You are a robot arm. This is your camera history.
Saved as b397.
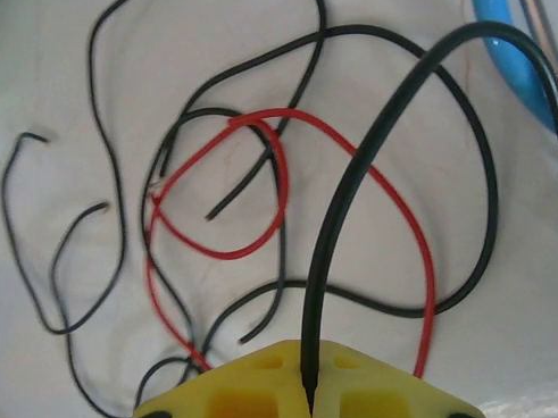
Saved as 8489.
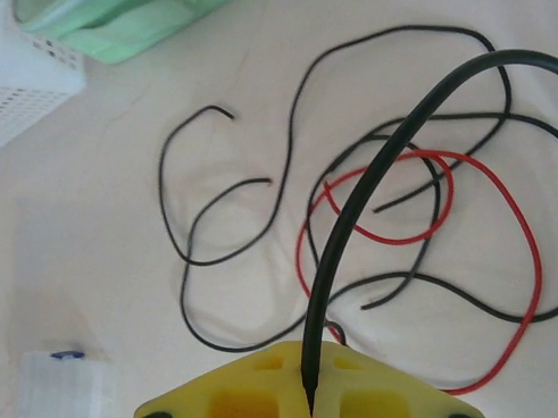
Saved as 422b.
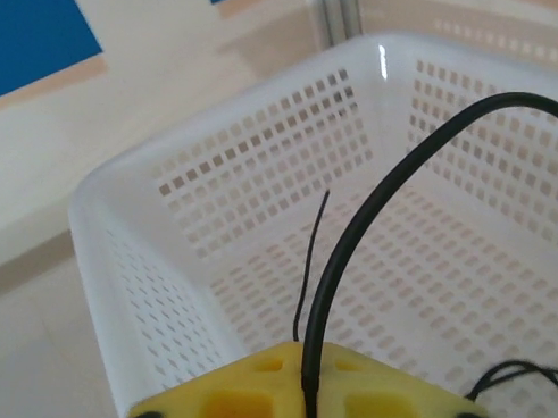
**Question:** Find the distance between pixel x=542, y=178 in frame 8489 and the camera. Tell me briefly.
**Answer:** Depth: 0.218 meters.

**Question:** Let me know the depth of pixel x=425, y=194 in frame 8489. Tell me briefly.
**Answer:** 0.254 meters from the camera.

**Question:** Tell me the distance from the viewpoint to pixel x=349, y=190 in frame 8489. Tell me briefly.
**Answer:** Around 0.284 meters.

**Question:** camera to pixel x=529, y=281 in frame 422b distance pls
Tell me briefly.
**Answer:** The camera is 0.258 meters from pixel x=529, y=281 in frame 422b.

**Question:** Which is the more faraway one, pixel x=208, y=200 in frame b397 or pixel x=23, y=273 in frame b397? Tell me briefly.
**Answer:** Pixel x=23, y=273 in frame b397.

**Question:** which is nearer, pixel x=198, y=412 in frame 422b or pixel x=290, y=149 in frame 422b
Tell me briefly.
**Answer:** Pixel x=198, y=412 in frame 422b, it seems.

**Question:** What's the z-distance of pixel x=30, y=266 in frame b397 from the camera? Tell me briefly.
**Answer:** Approximately 0.323 meters.

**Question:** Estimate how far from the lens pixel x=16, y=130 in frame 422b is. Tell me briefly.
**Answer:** Roughly 0.395 meters.

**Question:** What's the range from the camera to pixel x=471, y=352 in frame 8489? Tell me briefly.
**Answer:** About 0.229 meters from the camera.

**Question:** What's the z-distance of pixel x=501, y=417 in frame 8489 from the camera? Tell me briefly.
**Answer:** Looks like 0.217 meters.

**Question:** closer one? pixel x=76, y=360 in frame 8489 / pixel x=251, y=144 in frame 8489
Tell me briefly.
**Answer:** Pixel x=251, y=144 in frame 8489, I think.

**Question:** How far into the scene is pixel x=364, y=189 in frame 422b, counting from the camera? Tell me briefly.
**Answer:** Somewhere near 0.357 meters.

